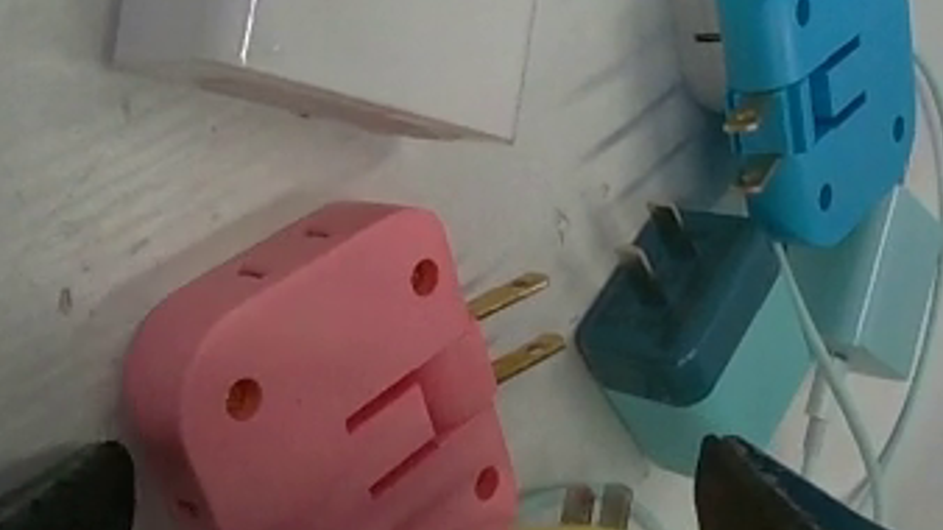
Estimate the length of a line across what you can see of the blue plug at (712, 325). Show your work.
Actual size ≈ 4.4 cm
Endpoints: (593, 370), (789, 297)
Size in the image = √((789 - 593)² + (370 - 297)²) = 209 px
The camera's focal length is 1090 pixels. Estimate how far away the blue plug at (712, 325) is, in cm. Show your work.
Distance from the camera = focal length × actual size / size in the image = 1090 × 4.4 / 209 = 22.9 cm
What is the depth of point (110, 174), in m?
0.146
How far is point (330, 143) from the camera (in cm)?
17.2
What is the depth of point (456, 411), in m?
0.177
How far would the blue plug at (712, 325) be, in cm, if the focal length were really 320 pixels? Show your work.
Distance from the camera = focal length × actual size / size in the image = 320 × 4.4 / 209 = 6.7 cm
